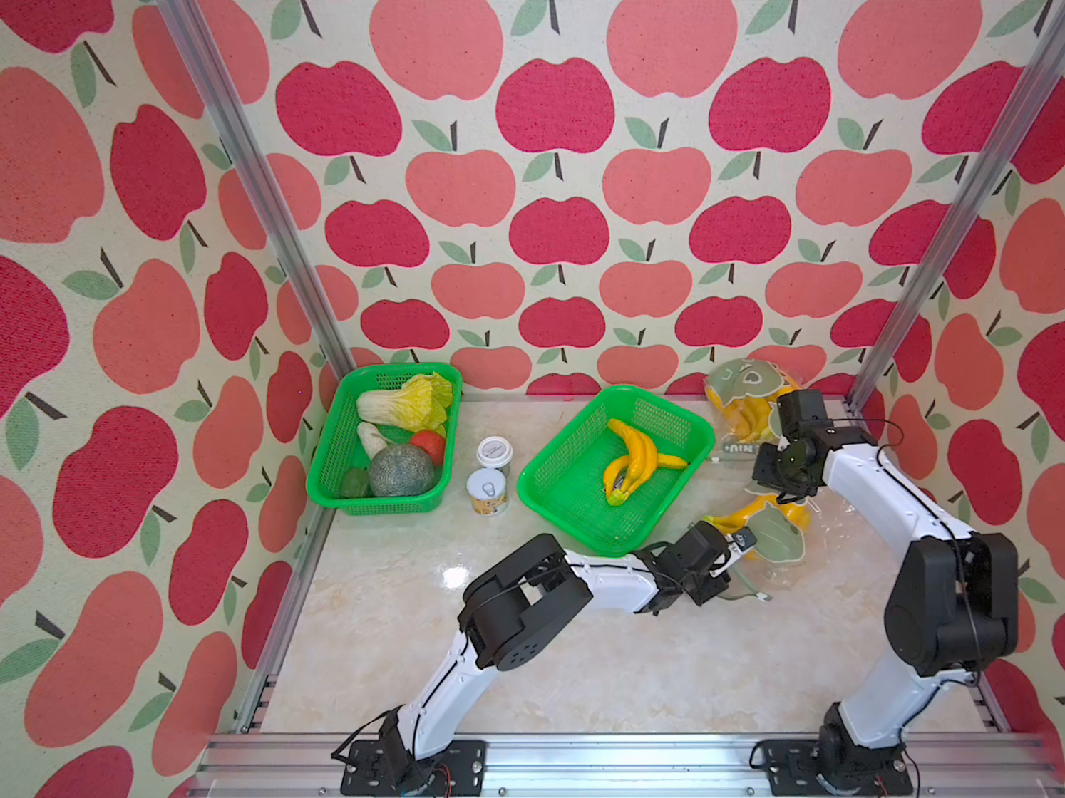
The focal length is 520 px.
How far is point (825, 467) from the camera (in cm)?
66.0
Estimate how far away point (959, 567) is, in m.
0.517
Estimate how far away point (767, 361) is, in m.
1.182
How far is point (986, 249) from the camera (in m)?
0.887
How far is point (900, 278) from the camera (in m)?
1.037
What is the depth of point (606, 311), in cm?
110.0
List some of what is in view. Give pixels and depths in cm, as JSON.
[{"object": "green basket with vegetables", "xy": [388, 438], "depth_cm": 110.9}, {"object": "pull-tab tin can", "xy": [487, 487], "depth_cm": 100.8}, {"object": "white mushroom toy", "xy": [371, 441], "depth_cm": 110.0}, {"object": "white lidded cup", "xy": [495, 452], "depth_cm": 104.8}, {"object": "empty green plastic basket", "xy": [565, 479], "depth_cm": 107.7}, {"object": "green pepper toy", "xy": [356, 482], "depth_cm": 101.5}]
